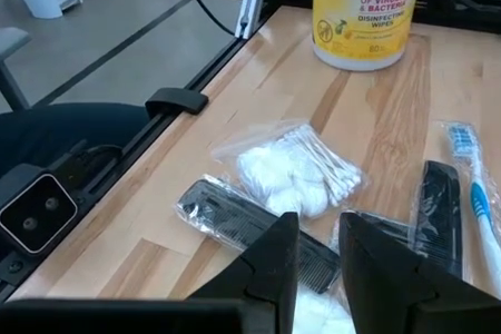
Q: Would you say the comb at x=224, y=213 is less than 77 mm from the gripper's fingertips? Write 1 for yes and 0 for no.
A: 0
